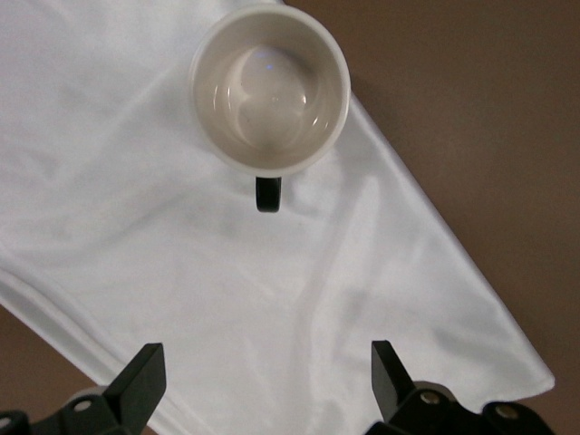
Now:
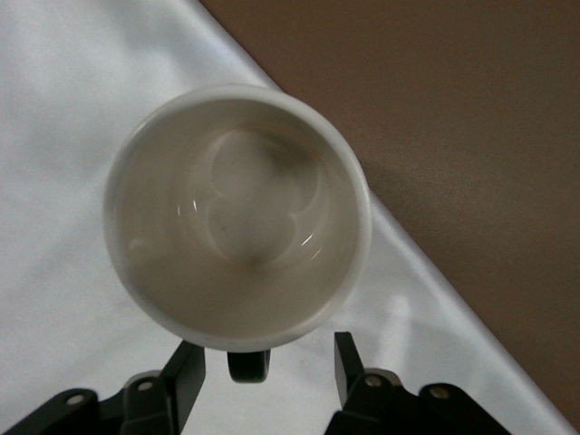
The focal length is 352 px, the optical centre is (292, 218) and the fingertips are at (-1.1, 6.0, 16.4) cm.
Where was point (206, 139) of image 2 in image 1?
[240, 51]
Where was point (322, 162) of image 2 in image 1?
[322, 73]
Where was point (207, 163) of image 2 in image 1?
[238, 70]
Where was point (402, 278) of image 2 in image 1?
[373, 162]
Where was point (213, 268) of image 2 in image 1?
[240, 147]
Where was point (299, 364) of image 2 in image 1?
[297, 226]
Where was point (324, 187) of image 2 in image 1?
[322, 93]
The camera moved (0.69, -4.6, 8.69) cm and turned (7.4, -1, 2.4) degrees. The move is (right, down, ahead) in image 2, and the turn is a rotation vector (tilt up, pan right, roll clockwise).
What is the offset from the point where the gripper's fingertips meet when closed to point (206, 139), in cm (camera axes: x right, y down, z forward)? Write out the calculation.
Same point in image 1: (240, 51)
Lens distortion: small
Corrected for the turn = (240, 51) rotated by (-7.4, 1, -2.4) degrees = (243, 106)
Parallax in x = 243 - 206 = 37 px
Pixels from centre = 243 - 292 = -49 px
Depth = (focal length · move right - pixels from centre · move ahead) / parallax = (352 · 0.69 - (-49) · 8.69) / 37 = (242.88 - (-425.81)) / 37 = 668.69 / 37 = 18.1 cm
Right of the camera = (x - centre x) · depth / focal length = (206 - 292) · 18.1 / 352 = -4.4 cm
Down from the camera = (y - centre y) · depth / focal length = (139 - 218) · 18.1 / 352 = -4.1 cm
From the fingertips = (right, down, depth) - fingertips = (-4.4, -4.1, 18.1) - (-1.1, 6.0, 16.4) = (-3.3, -10.1, 1.7) cm
Between the fingers? no
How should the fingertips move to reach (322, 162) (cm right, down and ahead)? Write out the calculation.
Same point in image 1: (322, 73)
Lens distortion: small
Corrected for the turn = (322, 73) rotated by (-7.4, 1, -2.4) degrees = (322, 122)
Parallax in y = 122 - 162 = -40 px
Pixels from centre = 122 - 218 = -96 px
Depth = (focal length · move down - pixels from centre · move ahead) / parallax = (352 · (-4.6) - (-96) · 8.69) / (-40) = (-1619.2 - (-834.24)) / (-40) = -784.96 / (-40) = 19.6 cm
Right of the camera = (x - centre x) · depth / focal length = (322 - 292) · 19.6 / 352 = 1.7 cm
Down from the camera = (y - centre y) · depth / focal length = (162 - 218) · 19.6 / 352 = -3.1 cm
From the fingertips = (right, down, depth) - fingertips = (1.7, -3.1, 19.6) - (-1.1, 6.0, 16.4) = (2.8, -9.1, 3.2) cm
Between the fingers? no
